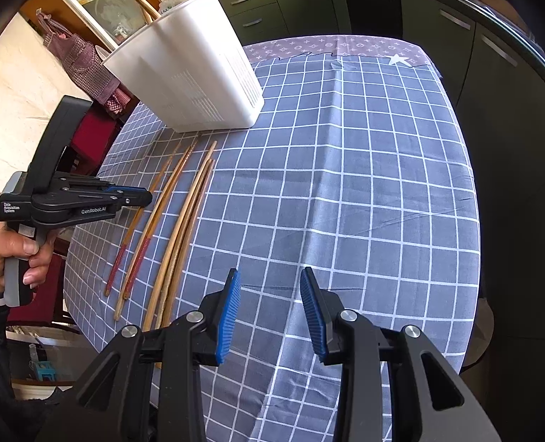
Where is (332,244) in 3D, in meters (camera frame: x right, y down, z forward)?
(0.045, 0.018, 0.161)

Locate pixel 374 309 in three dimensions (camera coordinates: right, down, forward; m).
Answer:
(0.073, 0.063, 0.135)

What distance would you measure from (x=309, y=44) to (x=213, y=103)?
0.227 meters

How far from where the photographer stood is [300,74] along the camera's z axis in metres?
0.243

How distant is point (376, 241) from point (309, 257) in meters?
0.053

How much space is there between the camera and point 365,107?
0.638 feet

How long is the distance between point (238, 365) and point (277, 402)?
45 millimetres

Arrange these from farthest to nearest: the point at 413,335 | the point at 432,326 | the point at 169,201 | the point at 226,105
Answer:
1. the point at 169,201
2. the point at 226,105
3. the point at 432,326
4. the point at 413,335

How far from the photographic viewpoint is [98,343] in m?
0.198

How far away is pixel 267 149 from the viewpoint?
0.210 meters

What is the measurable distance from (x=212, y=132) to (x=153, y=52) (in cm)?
13.1

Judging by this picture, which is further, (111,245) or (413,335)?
(111,245)

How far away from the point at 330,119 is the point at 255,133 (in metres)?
0.082

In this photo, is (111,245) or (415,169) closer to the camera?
(415,169)

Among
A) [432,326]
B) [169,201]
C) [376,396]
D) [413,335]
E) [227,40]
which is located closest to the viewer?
[376,396]

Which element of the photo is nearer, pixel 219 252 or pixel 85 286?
pixel 219 252

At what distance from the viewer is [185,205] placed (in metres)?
0.213

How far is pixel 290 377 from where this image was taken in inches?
5.28

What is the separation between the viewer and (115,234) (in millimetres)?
249

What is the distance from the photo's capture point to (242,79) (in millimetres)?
181

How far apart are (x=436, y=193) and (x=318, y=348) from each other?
15.8 centimetres

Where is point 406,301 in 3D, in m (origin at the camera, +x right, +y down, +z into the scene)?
(0.098, 0.058, 0.129)

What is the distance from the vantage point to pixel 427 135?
16.3cm
